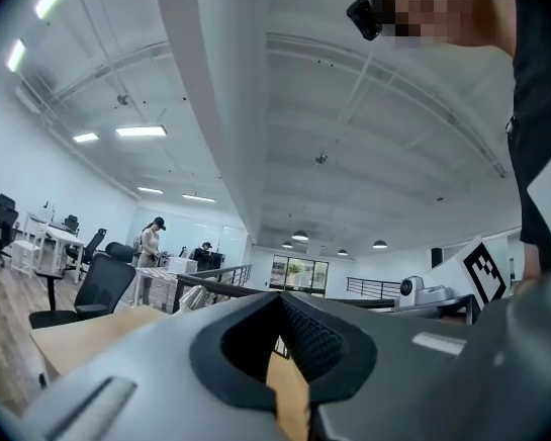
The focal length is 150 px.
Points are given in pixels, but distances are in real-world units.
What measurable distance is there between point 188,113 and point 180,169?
96.57 inches

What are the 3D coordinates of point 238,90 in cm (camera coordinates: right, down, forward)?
(-31.9, -109.0, 103.1)

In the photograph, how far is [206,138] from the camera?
1.148 metres

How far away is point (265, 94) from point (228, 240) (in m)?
4.618

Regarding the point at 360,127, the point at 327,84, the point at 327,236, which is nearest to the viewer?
the point at 327,84

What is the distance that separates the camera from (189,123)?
2627 mm

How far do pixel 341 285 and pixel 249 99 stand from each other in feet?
23.981

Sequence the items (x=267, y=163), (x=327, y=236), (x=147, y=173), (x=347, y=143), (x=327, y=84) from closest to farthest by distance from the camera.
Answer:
(x=327, y=84), (x=347, y=143), (x=267, y=163), (x=147, y=173), (x=327, y=236)

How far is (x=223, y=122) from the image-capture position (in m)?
1.013

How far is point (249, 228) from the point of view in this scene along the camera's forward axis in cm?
423.5

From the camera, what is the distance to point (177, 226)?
5.152 m

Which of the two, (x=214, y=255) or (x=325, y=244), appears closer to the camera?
(x=214, y=255)

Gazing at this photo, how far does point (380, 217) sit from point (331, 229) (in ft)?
7.115

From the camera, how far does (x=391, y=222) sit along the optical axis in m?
5.328

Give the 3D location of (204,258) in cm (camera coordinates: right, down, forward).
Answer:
(-177.7, 95.6, 360.0)

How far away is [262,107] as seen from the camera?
194.5cm

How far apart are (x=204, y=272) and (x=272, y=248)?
17.963 feet

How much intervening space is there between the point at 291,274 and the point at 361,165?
5230mm

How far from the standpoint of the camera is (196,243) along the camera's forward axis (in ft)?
16.696

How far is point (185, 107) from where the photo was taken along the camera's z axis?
223.1 centimetres

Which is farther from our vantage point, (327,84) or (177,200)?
(177,200)

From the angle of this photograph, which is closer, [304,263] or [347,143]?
[347,143]

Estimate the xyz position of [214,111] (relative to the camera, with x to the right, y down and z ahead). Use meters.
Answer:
(-0.421, -0.748, 0.881)
